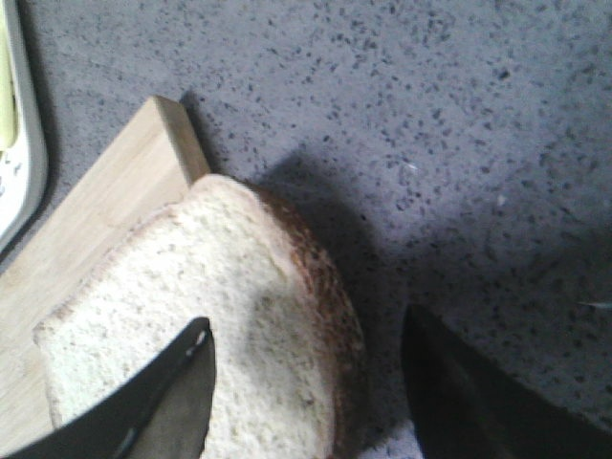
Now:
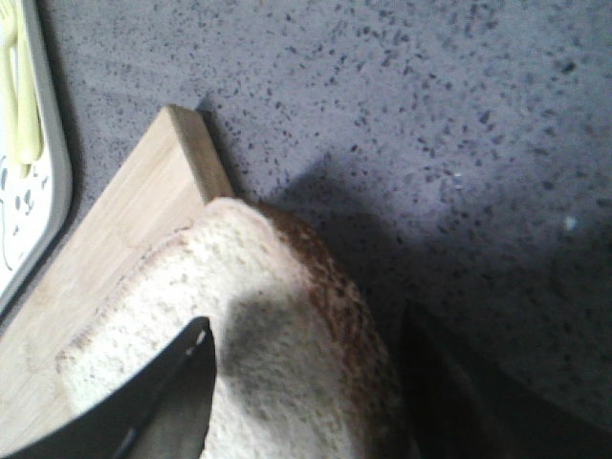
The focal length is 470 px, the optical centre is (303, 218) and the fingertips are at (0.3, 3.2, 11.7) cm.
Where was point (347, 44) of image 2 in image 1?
[323, 48]
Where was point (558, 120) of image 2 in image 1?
[495, 116]
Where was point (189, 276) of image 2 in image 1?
[177, 245]
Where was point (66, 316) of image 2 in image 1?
[39, 296]
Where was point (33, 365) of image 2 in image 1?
[2, 346]
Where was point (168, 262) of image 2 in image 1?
[157, 233]
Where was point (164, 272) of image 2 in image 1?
[152, 242]
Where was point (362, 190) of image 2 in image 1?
[332, 175]
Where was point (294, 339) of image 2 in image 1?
[275, 295]
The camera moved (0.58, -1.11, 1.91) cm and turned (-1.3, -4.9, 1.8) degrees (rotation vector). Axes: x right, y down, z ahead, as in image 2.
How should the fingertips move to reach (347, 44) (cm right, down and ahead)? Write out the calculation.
Match in image 1: (323, 48)
Lens distortion: small
Without the rotation = (323, 48) rotated by (1.3, 4.9, -1.8) degrees = (358, 33)
Disparity in x = 358 − 347 = 11 px
Pixels from centre = 358 − 303 = 55 px
Depth = (focal length × move right − pixels from centre × move ahead) ÷ disparity = (470 × 0.58 − 55 × 1.91) ÷ 11 = (272.6 − 105.05) ÷ 11 = 167.55 ÷ 11 = 15.2 cm
Right of the camera = (x − centre x) × depth ÷ focal length = (347 − 303) × 15.2 ÷ 470 = 1.4 cm
Down from the camera = (y − centre y) × depth ÷ focal length = (44 − 218) × 15.2 ÷ 470 = -5.6 cm
Offset = (right, down, depth) − fingertips = (1.4, -5.6, 15.2) − (0.3, 3.2, 11.7) = (1.1, -8.8, 3.5) cm
Would closing now pinch that exact spot? no
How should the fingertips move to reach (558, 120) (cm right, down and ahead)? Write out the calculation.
Match in image 1: (495, 116)
Lens distortion: small
Without the rotation = (495, 116) rotated by (1.3, 4.9, -1.8) degrees = (541, 94)
Disparity in y = 94 − 120 = -26 px
Pixels from centre = 94 − 218 = -124 px
Depth = (focal length × move down − pixels from centre × move ahead) ÷ disparity = (470 × (-1.11) − (-124) × 1.91) ÷ (-26) = (-521.7 − (-236.84)) ÷ (-26) = -284.86 ÷ (-26) = 11.0 cm
Right of the camera = (x − centre x) × depth ÷ focal length = (558 − 303) × 11.0 ÷ 470 = 6.0 cm
Down from the camera = (y − centre y) × depth ÷ focal length = (120 − 218) × 11.0 ÷ 470 = -2.3 cm
Offset = (right, down, depth) − fingertips = (6.0, -2.3, 11.0) − (0.3, 3.2, 11.7) = (5.7, -5.5, -0.7) cm
Would closing now pinch that exact spot? no
